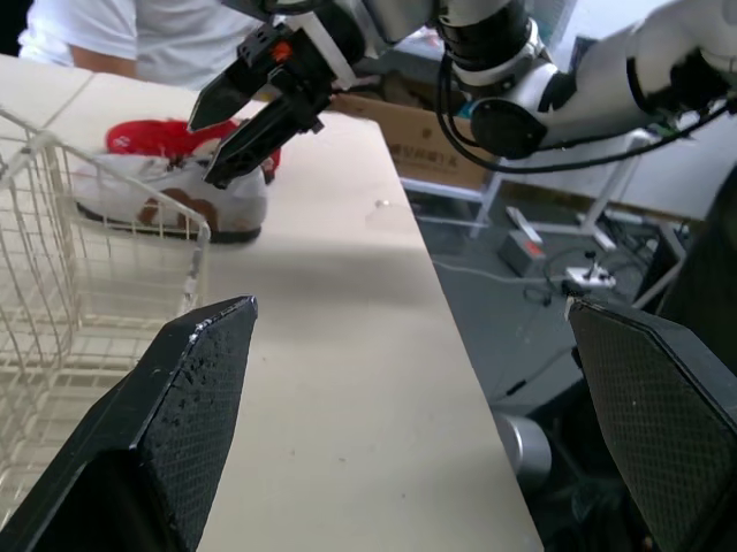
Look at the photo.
Of the spot at <369, 129> and the spot at <124, 409>, is the latter farther from the camera?
=> Nope
If I'm looking through this camera, how far away is the spot at <630, 429>? Use millimetres.
=> Around 78 millimetres
Estimate, in the real 3D scene, the distance from the spot at <124, 409> to the spot at <182, 383>. Use millimetres.
=> Around 8 millimetres
